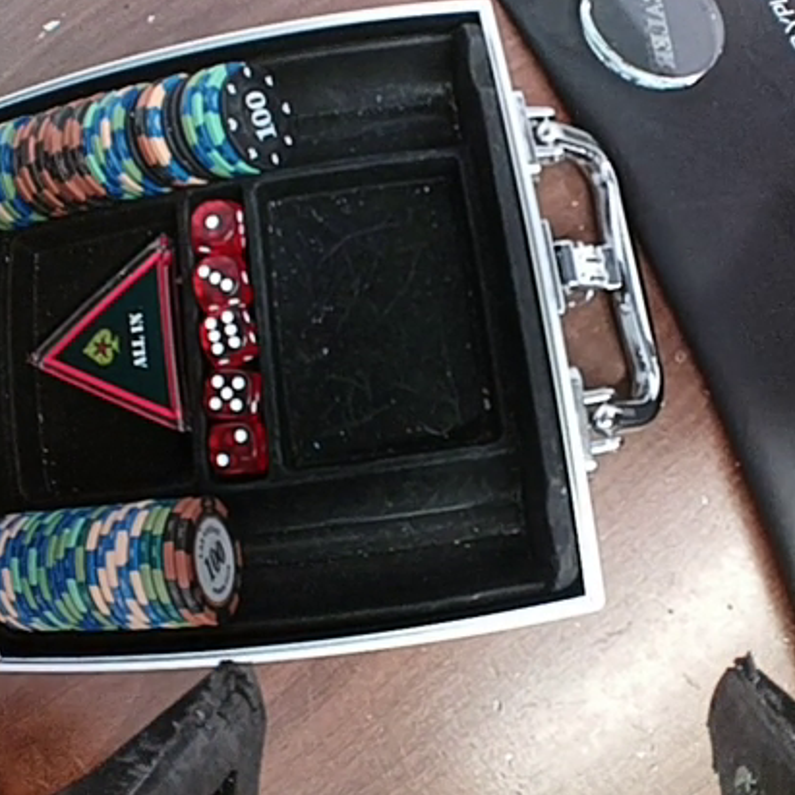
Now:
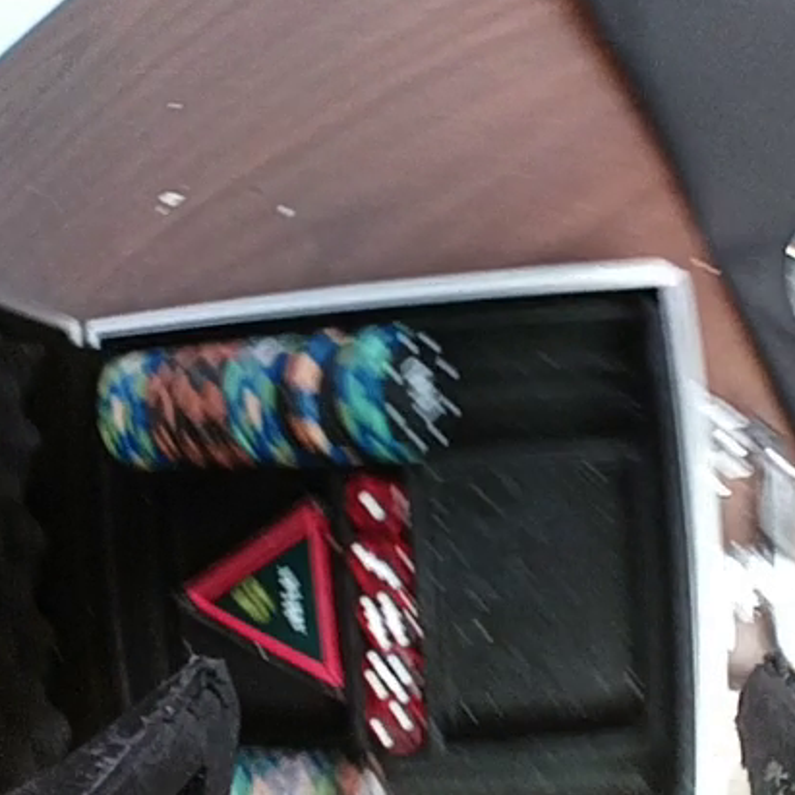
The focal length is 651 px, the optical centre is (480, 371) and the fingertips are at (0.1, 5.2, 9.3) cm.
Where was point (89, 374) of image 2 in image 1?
out of view
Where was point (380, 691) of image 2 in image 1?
[221, 415]
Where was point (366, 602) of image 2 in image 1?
[209, 324]
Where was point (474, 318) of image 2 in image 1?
[306, 54]
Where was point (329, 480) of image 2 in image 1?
[176, 217]
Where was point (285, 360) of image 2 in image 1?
[137, 93]
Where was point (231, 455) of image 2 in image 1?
[84, 185]
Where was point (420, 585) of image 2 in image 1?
[259, 302]
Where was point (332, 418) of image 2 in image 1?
[177, 133]
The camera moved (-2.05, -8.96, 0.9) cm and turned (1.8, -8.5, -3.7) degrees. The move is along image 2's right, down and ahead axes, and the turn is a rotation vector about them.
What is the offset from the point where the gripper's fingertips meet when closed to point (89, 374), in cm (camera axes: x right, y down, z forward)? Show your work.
Same point in image 1: out of view, so can't triangulate
Depth: about 19.6 cm
Right of the camera: about -13.4 cm
Down from the camera: about 0.1 cm
From the fingertips = (right, down, depth) - fingertips = (-13.4, 0.1, 19.6) - (0.1, 5.2, 9.3) = (-13.5, -5.1, 10.3) cm
Would the fingertips close on that exact spot? no
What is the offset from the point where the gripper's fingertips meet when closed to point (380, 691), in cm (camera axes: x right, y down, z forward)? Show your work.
Same point in image 1: (221, 415)
Lens distortion: too large to triangulate
Depth: about 19.3 cm
Right of the camera: about -3.3 cm
Down from the camera: about 10.4 cm
From the fingertips = (right, down, depth) - fingertips = (-3.3, 10.4, 19.3) - (0.1, 5.2, 9.3) = (-3.4, 5.2, 10.0) cm
Would the fingertips close on that exact spot? no
